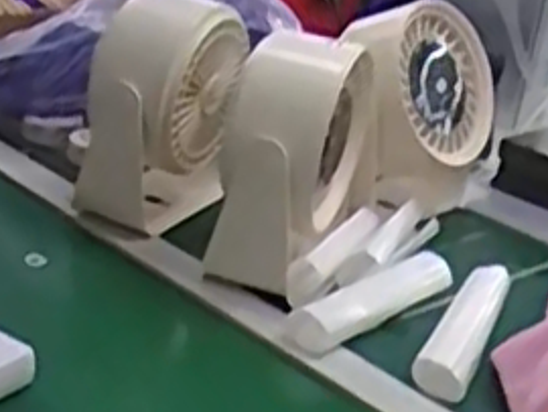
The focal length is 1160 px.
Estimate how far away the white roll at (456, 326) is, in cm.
82.8
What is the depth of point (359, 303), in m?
0.841
